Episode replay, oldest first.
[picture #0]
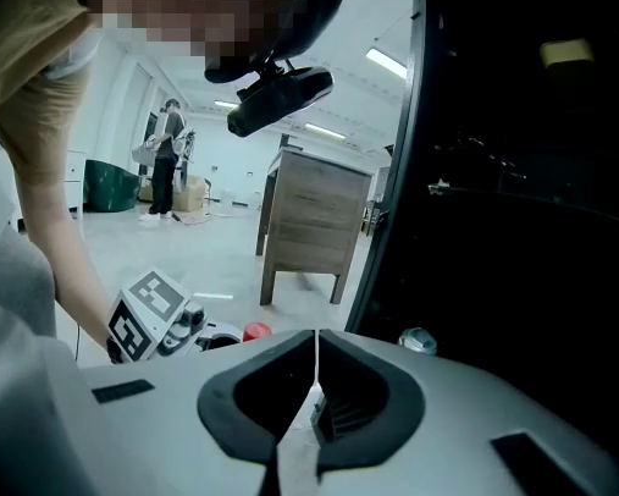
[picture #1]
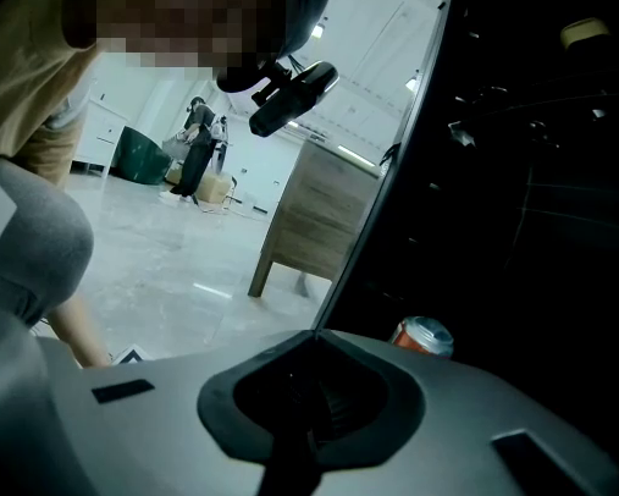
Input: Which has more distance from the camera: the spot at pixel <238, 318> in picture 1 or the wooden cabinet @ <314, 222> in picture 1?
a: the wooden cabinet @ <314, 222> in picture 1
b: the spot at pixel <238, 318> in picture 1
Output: a
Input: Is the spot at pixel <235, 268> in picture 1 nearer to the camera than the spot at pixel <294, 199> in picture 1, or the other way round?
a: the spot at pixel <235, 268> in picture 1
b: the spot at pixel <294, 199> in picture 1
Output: b
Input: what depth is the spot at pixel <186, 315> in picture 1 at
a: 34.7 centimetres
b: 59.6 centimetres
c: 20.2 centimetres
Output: b
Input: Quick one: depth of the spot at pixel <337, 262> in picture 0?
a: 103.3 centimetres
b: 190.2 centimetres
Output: a
